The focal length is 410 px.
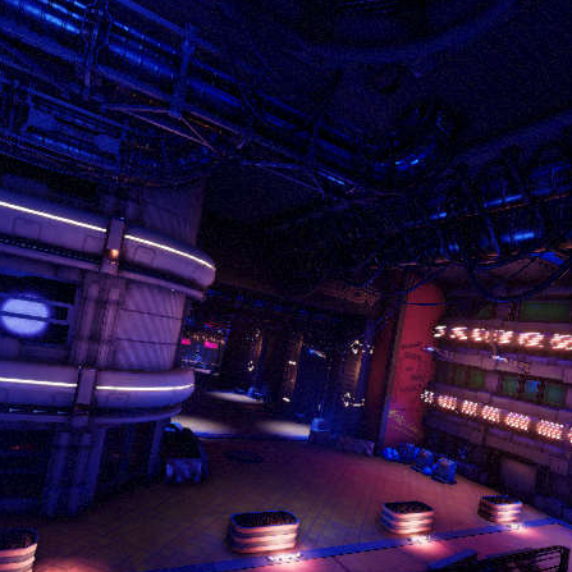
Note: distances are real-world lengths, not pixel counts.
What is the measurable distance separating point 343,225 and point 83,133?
34.6 feet

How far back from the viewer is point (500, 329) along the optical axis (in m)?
24.3

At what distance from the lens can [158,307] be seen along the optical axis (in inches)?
589

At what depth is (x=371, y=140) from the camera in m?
8.81

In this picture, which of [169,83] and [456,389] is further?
[456,389]

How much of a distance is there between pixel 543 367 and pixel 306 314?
15.8 metres

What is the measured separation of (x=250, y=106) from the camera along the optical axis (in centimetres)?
705

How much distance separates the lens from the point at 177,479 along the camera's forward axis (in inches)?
651

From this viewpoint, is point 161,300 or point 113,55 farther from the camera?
point 161,300

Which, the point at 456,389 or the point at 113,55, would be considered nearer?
the point at 113,55

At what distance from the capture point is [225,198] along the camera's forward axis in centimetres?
2021

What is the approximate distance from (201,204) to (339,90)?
860cm

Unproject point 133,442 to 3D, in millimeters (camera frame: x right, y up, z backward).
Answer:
(-5732, -6001, -15411)

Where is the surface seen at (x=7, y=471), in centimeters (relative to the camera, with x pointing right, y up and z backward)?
(-841, -569, -1247)

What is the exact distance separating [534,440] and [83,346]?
22773mm

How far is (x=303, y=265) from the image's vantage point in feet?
75.3

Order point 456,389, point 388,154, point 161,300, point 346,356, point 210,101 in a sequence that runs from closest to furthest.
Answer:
point 210,101
point 388,154
point 161,300
point 456,389
point 346,356

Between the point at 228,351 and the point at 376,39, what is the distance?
50091 mm

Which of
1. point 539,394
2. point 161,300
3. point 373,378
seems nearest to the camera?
point 161,300

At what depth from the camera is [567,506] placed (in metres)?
18.8

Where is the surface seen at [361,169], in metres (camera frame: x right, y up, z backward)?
(1.60, 2.35, -8.71)

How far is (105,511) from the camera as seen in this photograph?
13.3 metres

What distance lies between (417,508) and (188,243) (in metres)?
13.7
